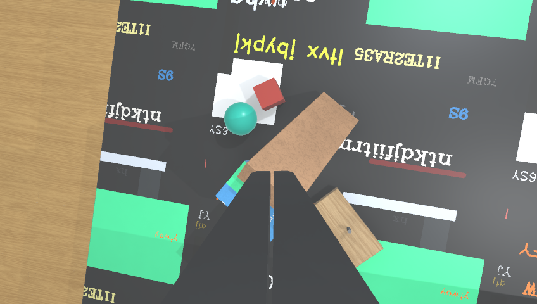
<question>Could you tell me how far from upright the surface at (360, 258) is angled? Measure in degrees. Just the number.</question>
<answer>90</answer>
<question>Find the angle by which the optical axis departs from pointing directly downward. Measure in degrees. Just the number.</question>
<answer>8</answer>
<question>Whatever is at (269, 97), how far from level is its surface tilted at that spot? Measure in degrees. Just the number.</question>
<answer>0</answer>
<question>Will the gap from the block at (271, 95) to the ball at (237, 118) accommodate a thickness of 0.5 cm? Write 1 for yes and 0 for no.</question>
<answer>1</answer>
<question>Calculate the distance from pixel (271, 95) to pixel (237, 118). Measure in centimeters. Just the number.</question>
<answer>5.1</answer>
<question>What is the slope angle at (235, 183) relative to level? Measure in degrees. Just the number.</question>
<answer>0</answer>
